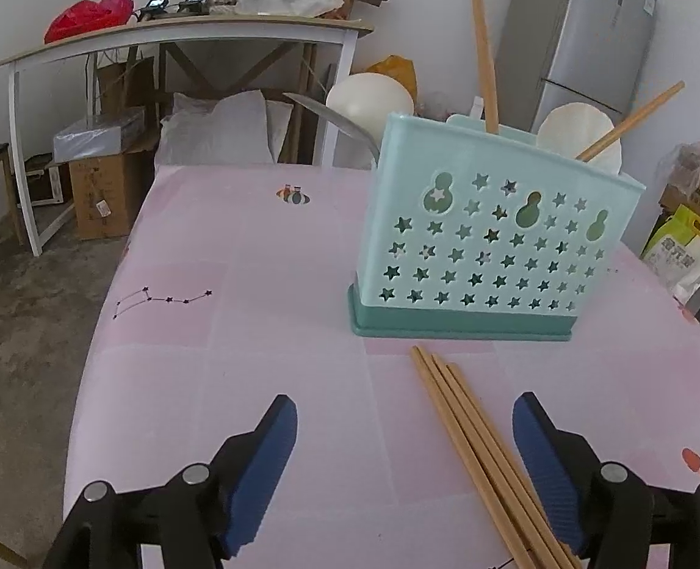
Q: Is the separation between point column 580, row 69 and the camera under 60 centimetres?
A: nope
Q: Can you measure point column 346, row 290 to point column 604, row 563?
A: approximately 25.5 centimetres
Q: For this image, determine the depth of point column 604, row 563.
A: approximately 3.9 centimetres
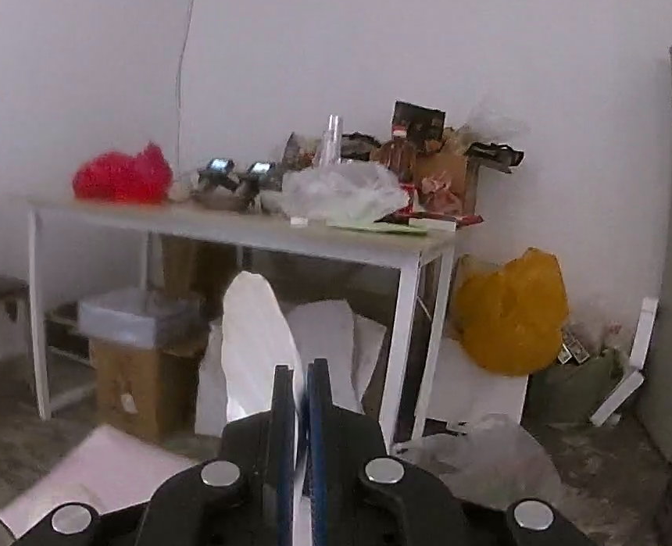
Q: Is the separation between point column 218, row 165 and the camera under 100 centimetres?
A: nope
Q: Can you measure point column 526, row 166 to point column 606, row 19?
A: approximately 81.9 centimetres
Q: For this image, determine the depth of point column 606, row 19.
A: approximately 167.6 centimetres
